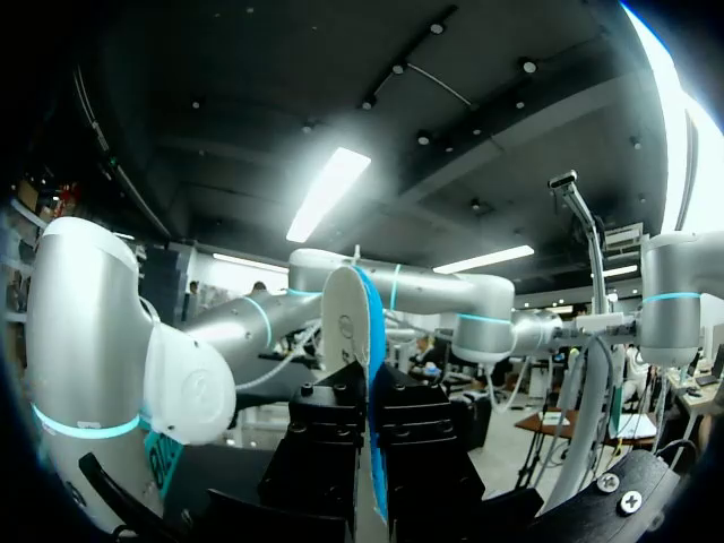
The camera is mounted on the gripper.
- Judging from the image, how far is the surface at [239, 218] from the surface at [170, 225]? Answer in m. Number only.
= 2.35
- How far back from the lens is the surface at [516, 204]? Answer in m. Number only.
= 3.06
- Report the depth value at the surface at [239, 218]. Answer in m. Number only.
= 4.53
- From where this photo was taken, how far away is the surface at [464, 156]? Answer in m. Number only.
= 1.95
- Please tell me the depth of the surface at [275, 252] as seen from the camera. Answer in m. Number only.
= 5.69
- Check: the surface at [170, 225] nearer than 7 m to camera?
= yep
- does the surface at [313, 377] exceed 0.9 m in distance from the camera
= yep
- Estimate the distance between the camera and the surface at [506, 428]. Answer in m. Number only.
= 2.17
